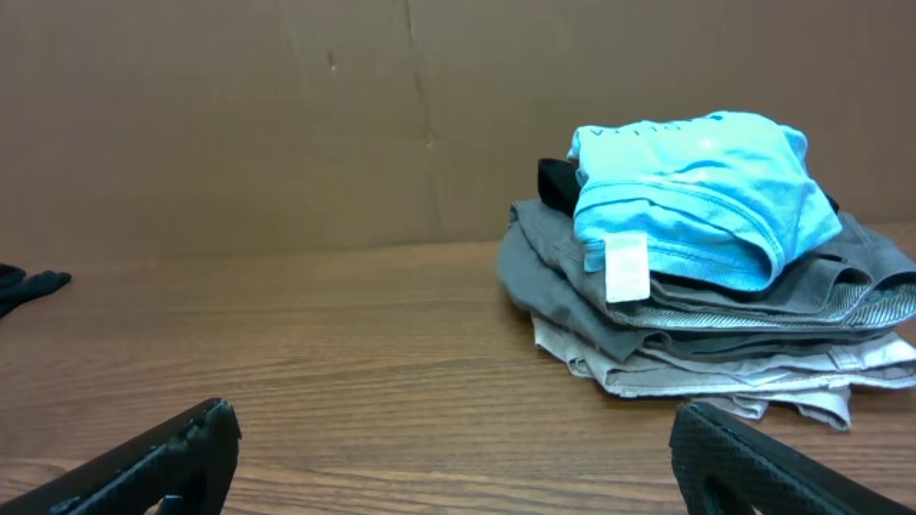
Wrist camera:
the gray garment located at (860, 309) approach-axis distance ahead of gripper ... 19.3 cm
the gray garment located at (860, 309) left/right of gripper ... right
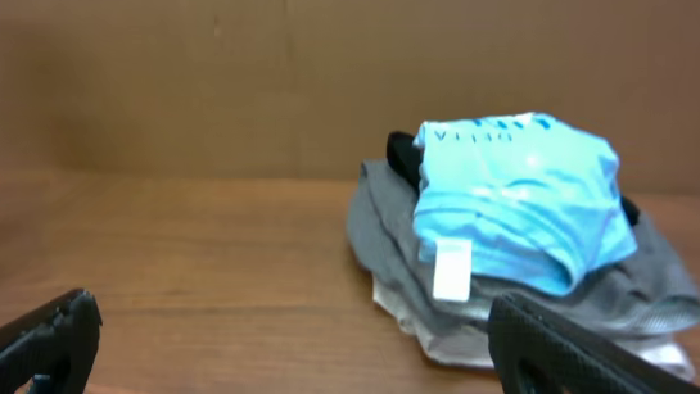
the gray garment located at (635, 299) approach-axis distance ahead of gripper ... 18.3 cm
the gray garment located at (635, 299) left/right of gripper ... right
